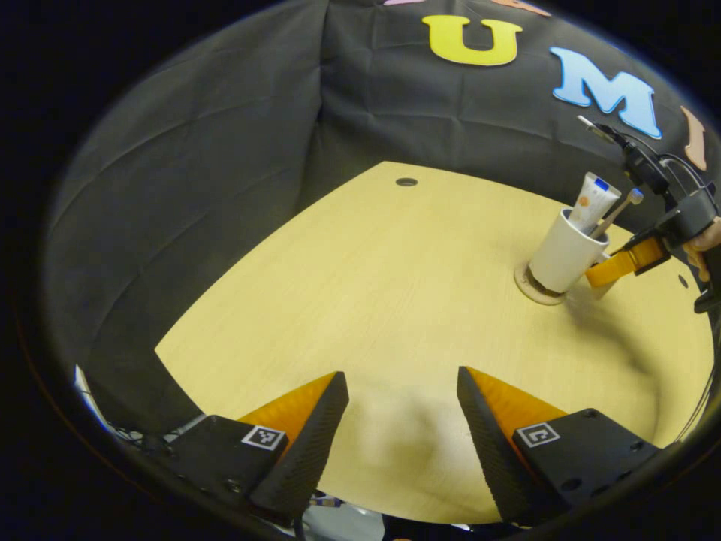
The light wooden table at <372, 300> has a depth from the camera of 13.1 in.
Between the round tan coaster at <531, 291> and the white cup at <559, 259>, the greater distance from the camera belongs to the round tan coaster.
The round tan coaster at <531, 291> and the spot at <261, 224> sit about 35.3 in from each other.
